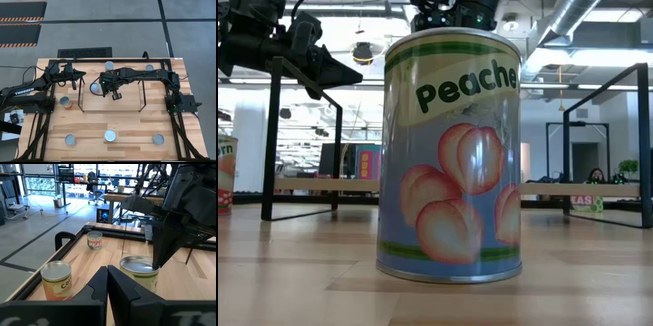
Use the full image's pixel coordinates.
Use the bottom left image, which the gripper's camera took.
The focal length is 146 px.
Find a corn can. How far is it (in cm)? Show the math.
Location: (57, 279)
Opposite edges: (42, 282), (72, 279)
Size in the image = sqrt((72 - 42)^2 + (282 - 279)^2) = 30 px
Actual size: about 6.5 cm
Distance from the camera = focal length * actual size / size in the image = 146 * 6.5 / 30 = 31.6 cm
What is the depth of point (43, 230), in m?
2.987
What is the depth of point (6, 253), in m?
2.178
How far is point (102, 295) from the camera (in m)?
0.063
